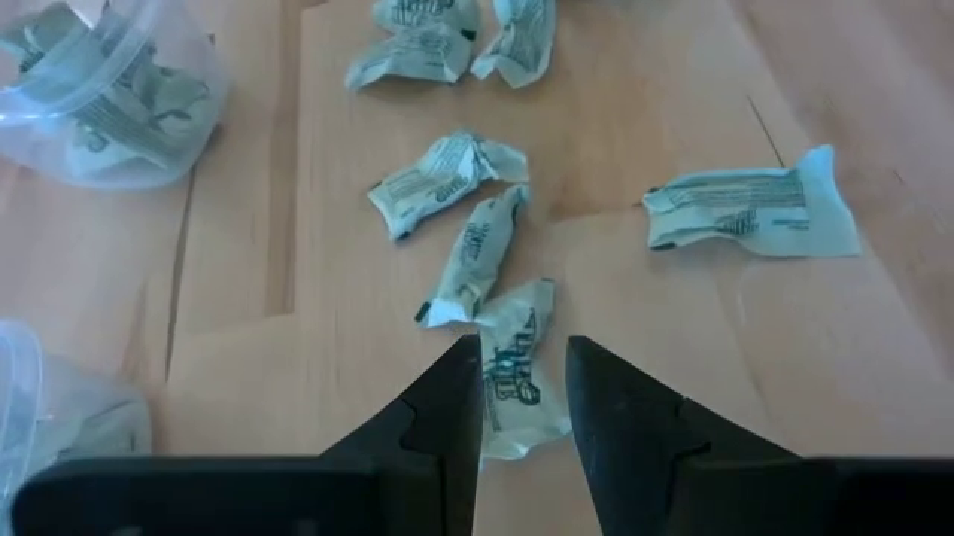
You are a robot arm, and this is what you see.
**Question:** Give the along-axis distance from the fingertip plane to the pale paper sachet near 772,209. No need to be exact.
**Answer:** About 4 centimetres, forward only.

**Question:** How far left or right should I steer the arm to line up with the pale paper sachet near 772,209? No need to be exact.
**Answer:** Roughly 7 centimetres right for the pale paper sachet near 772,209.

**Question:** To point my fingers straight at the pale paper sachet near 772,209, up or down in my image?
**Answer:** Up, in its own frame.

